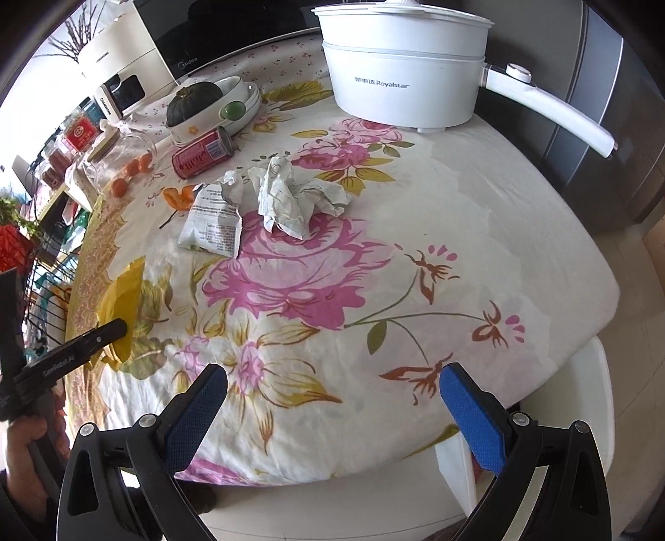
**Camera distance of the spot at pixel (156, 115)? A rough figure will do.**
14 inches

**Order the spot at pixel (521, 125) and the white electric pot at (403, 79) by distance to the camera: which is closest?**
The white electric pot at (403, 79)

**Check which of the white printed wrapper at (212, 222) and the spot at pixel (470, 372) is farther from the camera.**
The white printed wrapper at (212, 222)

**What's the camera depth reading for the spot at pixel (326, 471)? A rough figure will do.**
6 inches

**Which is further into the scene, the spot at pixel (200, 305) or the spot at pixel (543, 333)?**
The spot at pixel (200, 305)

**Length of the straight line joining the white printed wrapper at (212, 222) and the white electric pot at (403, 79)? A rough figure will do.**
10 inches

